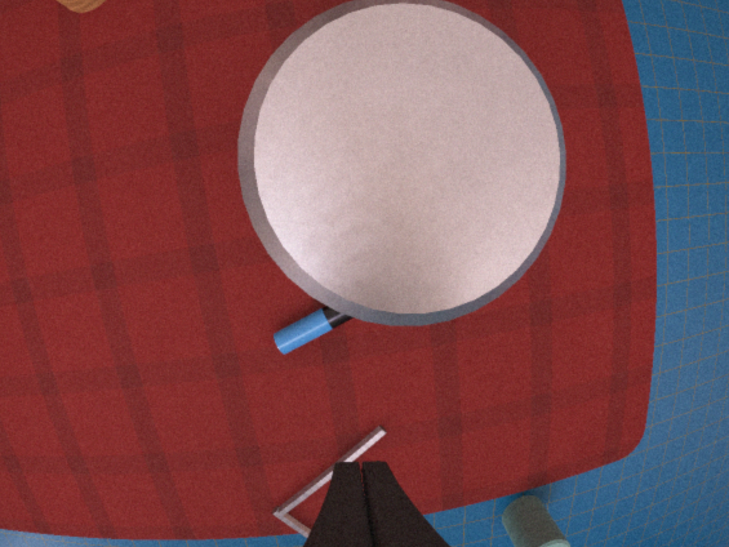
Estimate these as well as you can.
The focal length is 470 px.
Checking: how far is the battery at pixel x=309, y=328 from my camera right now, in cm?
About 20.0 cm
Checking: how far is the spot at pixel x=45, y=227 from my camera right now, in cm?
About 18.8 cm
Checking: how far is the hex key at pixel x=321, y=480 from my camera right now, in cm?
About 22.1 cm
